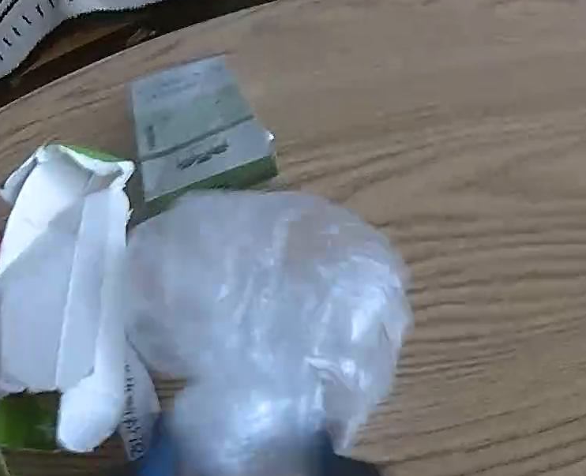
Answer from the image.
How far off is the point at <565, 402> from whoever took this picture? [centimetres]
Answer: Depth: 12.5 cm.
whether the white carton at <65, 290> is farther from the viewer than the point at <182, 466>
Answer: yes
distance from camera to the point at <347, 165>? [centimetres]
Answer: About 20.3 cm.
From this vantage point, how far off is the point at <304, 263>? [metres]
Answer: 0.124 m from the camera.
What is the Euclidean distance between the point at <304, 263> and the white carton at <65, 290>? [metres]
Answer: I'd say 0.071 m.
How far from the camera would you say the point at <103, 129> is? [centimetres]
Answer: It's roughly 27.0 cm from the lens.
